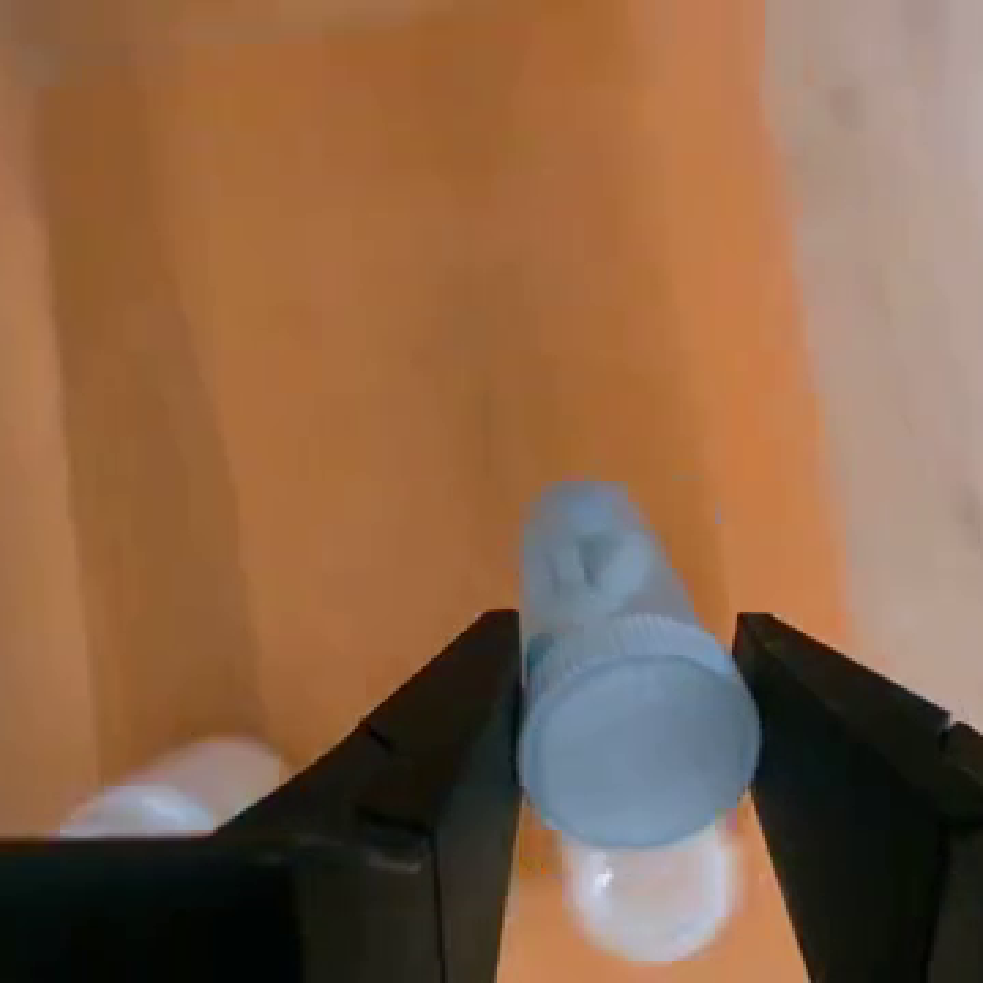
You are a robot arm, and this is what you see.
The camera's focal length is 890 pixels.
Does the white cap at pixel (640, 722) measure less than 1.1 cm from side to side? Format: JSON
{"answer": false}

